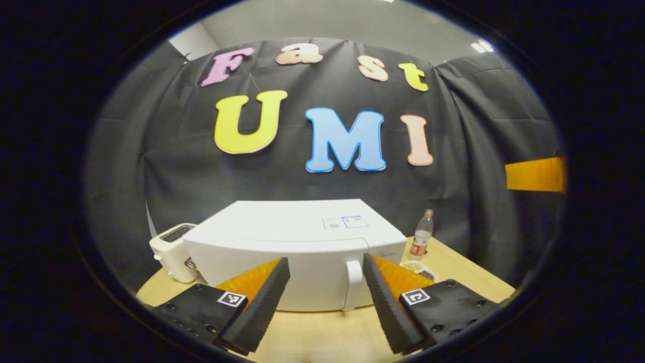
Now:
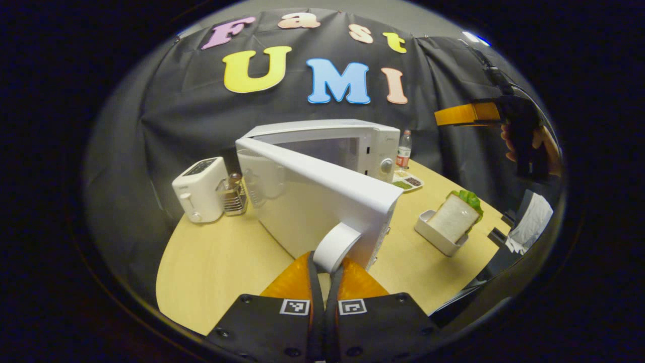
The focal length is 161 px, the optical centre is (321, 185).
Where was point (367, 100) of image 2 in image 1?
[381, 164]
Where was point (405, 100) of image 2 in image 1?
[430, 159]
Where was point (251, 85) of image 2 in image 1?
[241, 144]
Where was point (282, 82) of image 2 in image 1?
[276, 141]
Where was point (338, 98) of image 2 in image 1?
[345, 164]
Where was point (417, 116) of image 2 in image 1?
[445, 179]
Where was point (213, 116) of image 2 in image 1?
[203, 175]
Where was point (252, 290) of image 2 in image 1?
out of view
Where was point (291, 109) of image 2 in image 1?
[287, 178]
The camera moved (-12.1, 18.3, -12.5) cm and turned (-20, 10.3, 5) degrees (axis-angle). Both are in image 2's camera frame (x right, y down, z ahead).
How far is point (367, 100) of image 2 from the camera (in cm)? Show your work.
Same point in image 1: (381, 164)
Lens distortion: too large to triangulate
Estimated depth ≈ 75.3 cm
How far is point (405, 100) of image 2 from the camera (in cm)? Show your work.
Same point in image 1: (430, 159)
Lens distortion: too large to triangulate
Estimated depth ≈ 79.8 cm
